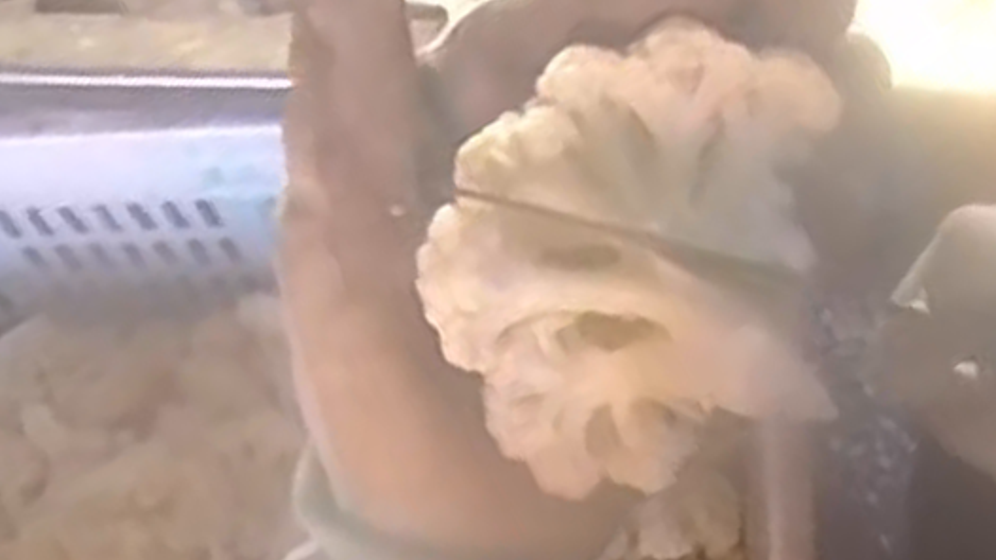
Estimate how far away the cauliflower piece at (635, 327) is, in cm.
25.1
